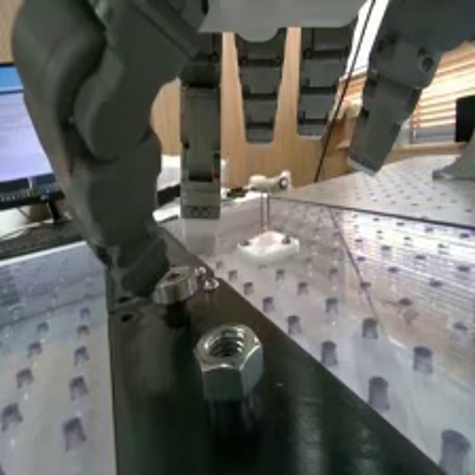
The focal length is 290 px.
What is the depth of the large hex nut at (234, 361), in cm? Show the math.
True size ≈ 1.8 cm
Endpoints: (201, 365), (262, 359)
Apparent size = √((262 - 201)² + (365 - 359)²) = 61 px
Depth = focal length × true size / apparent size = 290 × 1.8 / 61 = 8.6 cm
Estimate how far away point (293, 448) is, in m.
0.076
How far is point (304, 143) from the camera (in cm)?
321.1
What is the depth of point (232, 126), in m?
2.762
